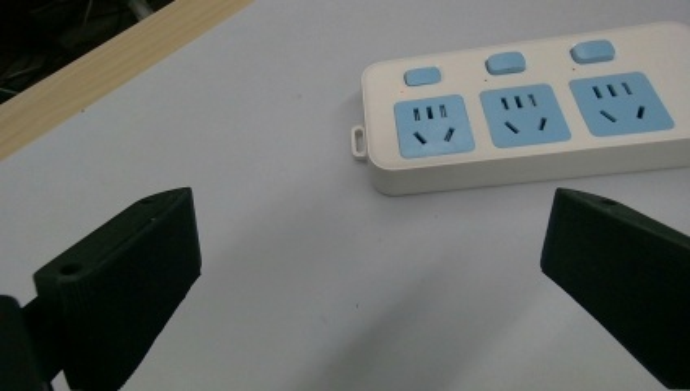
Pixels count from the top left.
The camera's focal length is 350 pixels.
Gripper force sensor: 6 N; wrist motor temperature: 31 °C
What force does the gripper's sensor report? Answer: The gripper force sensor reports 6 N.
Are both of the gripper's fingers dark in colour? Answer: Yes, both are dark.
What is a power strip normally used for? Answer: It is used to plug several electrical devices into one power source.
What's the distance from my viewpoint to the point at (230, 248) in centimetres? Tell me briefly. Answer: 18.9 cm from the camera.
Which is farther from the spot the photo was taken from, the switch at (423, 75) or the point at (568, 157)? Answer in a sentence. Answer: The switch at (423, 75) sits farther back.
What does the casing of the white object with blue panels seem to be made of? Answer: It seems to be made of plastic.
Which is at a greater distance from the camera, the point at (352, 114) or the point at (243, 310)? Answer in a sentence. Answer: The point at (352, 114) is the more distant one.
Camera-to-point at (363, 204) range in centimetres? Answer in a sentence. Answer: The depth is 19.0 cm.
